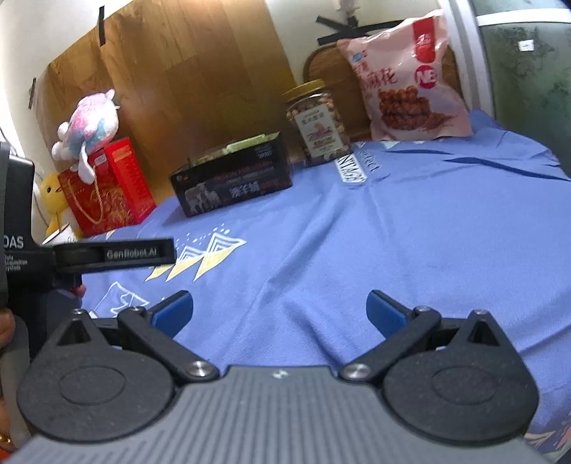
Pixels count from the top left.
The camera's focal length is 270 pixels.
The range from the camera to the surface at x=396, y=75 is 37 cm.
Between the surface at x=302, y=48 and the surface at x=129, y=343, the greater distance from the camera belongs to the surface at x=302, y=48.
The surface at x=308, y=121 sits 46 cm from the camera.
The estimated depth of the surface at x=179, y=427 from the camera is 4 cm.
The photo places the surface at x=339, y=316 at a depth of 18 cm.
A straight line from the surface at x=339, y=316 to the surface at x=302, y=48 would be 53 cm long.
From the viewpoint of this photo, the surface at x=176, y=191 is 45 cm away.
